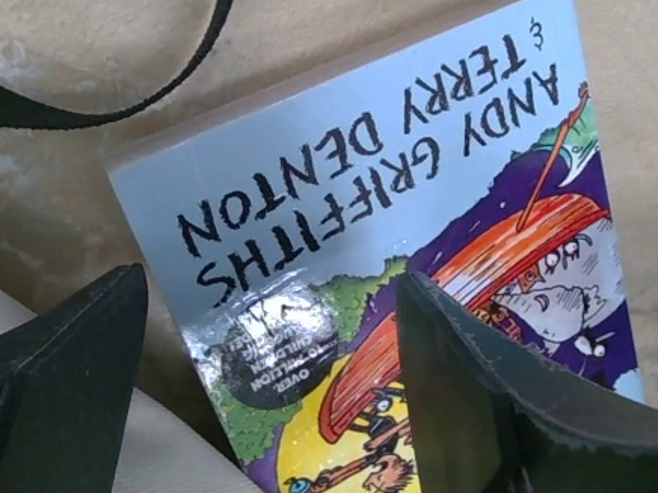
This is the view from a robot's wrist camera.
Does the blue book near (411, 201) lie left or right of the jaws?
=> Right.
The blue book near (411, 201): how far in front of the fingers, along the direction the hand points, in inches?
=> 1.1 inches.
